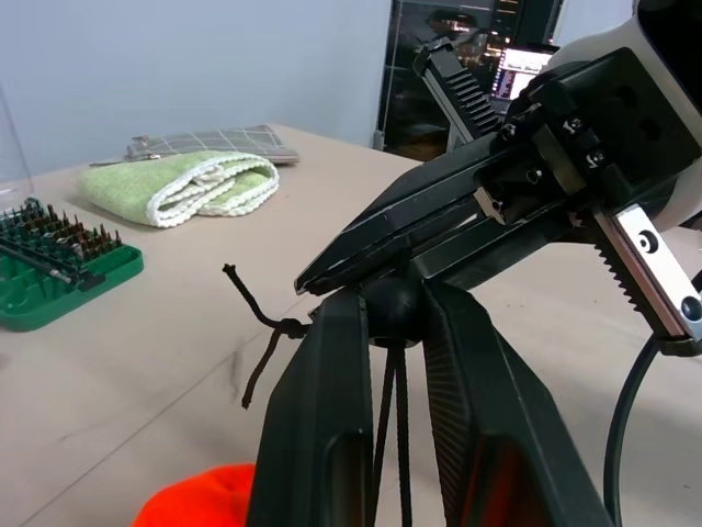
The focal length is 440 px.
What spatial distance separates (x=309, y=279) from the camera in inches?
4.00

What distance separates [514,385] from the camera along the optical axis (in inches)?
2.54

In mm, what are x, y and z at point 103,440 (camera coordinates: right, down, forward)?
(-128, 91, 221)

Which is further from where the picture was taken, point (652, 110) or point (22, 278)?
point (22, 278)

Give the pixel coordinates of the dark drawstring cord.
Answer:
[291, 328]

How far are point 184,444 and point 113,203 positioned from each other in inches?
11.88

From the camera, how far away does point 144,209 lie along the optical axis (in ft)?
1.374

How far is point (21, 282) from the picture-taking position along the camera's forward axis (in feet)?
1.014

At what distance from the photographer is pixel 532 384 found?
0.216 ft

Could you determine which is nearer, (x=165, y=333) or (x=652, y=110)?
(x=652, y=110)

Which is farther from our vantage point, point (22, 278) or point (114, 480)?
point (22, 278)

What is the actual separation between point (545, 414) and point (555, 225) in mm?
63

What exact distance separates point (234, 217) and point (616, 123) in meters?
0.408

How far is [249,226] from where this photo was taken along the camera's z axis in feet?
1.478

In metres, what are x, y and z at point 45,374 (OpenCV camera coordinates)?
(-0.183, 0.066, 0.256)

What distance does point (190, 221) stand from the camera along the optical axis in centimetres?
45.2

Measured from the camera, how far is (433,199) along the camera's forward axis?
106mm

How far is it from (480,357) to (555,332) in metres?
0.293
